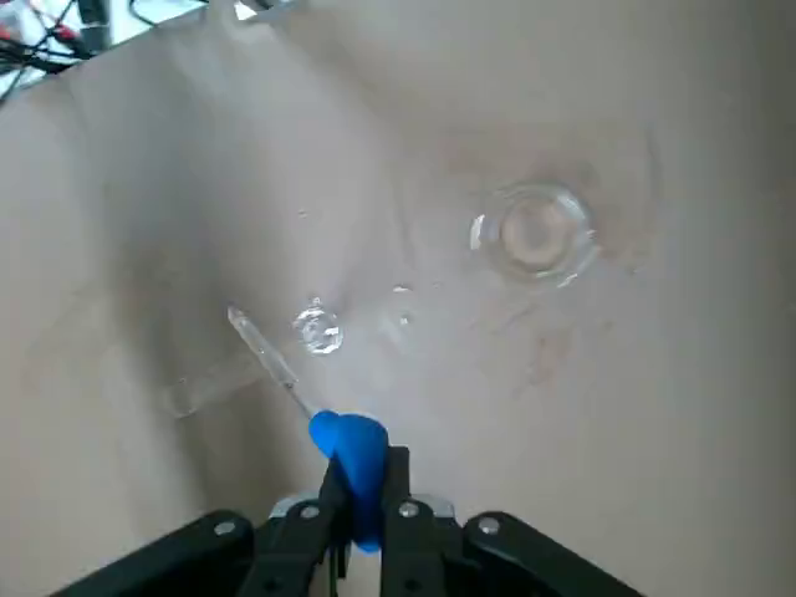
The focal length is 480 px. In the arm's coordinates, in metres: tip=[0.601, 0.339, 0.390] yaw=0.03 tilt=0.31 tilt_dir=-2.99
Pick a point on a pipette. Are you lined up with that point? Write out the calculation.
Pipette: pixel (326, 417)
Going straight down, the gripper lands at: (502, 298)
Gap right in the picture ≈ -0.012 m
Gap up in the picture ≈ 0.019 m (measured parallel to the ground, though from here the point appears below the landing spot)
Picture right, in the arm's axes = (cos(yaw), sin(yaw)) = (cos(0.03), sin(0.03)) = (1.000, 0.030)
Picture up, in the arm's axes = (-sin(yaw), cos(yaw)) = (-0.030, 1.000)
Move = gap right * picture right + gap up * picture up = -0.012 * (1.000, 0.030) + 0.019 * (-0.030, 1.000) = (-0.013, 0.019) m
Goal = tip + move = (0.601, 0.339) + (-0.013, 0.019) = (0.588, 0.358) m
Distance to move = sqrt((-0.013)^2 + 0.019^2) = 0.023 m
Lined up (within 0.02 m)? 0.023 >= 0.02, so no
